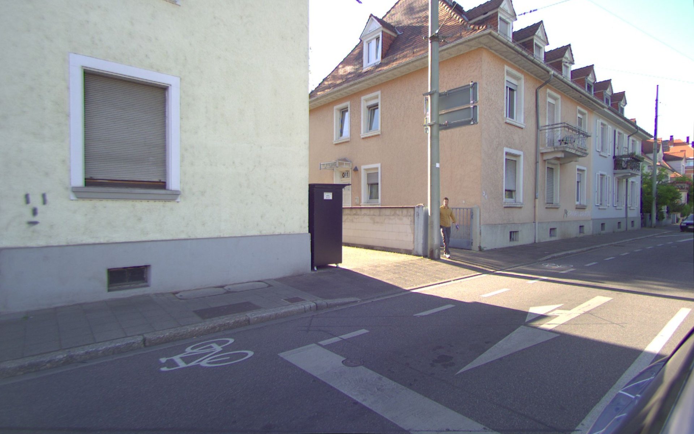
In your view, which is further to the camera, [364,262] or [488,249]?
[488,249]

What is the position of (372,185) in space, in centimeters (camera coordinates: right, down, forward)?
(148, -133, 1788)

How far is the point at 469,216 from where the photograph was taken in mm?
13389

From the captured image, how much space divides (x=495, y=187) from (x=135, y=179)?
39.4 feet

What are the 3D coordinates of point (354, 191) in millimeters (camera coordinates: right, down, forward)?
(605, -1036, 18296)

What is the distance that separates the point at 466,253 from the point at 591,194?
46.4ft

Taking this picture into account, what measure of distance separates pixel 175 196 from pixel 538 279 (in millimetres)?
7593

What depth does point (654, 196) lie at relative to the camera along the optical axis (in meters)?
31.5

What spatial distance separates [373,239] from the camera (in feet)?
40.7

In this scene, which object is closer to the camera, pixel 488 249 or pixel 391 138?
pixel 488 249

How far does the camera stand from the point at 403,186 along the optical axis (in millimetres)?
15783

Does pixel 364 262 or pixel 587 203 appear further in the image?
pixel 587 203

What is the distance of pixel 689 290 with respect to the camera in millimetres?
6801

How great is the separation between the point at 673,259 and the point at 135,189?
48.1 feet

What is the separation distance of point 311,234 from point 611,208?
2386 centimetres

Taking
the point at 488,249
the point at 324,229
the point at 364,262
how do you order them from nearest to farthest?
the point at 324,229
the point at 364,262
the point at 488,249

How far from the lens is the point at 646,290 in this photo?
6.86 meters

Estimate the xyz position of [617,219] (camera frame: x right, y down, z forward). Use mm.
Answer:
(18614, 415, 24268)

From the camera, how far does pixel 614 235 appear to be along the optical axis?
19.3 metres

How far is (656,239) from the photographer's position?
18.6m

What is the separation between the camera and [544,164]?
54.2 ft

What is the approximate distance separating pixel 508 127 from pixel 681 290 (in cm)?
873

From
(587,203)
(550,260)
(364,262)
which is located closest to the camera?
(364,262)
